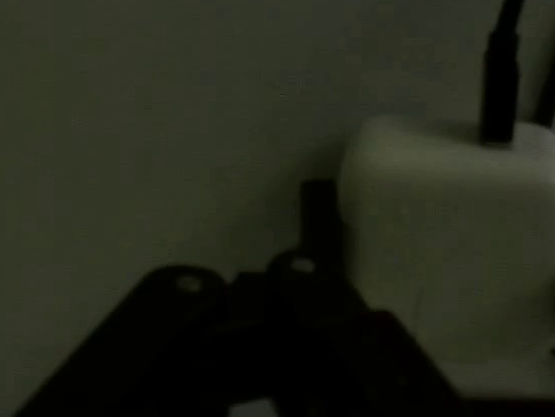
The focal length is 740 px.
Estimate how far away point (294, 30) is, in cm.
16.6
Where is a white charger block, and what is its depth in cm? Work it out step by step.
Position in the image: (458, 209)
Opposite edges: (452, 364), (463, 125)
Size in the image = √((463 − 452)² + (364 − 125)²) = 239 px
True size ≈ 4.7 cm
Distance from the camera = focal length × true size ÷ size in the image = 740 × 4.7 ÷ 239 = 14.6 cm
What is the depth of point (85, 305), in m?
0.202
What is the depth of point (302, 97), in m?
0.171
